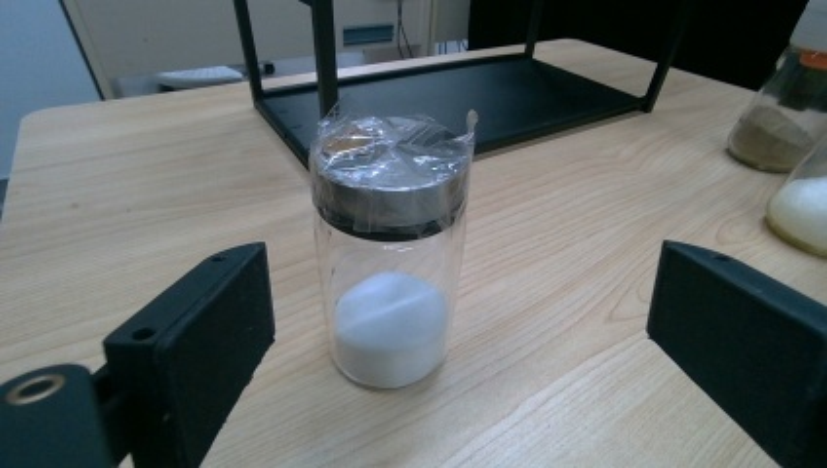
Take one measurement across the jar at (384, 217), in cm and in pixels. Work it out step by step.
True size ≈ 11.8 cm
Endpoints: (367, 384), (395, 117)
Size in the image = √((395 − 367)² + (384 − 117)²) = 268 px
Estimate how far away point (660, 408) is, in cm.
19.7
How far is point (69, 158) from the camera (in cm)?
35.4
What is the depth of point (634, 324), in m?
0.237
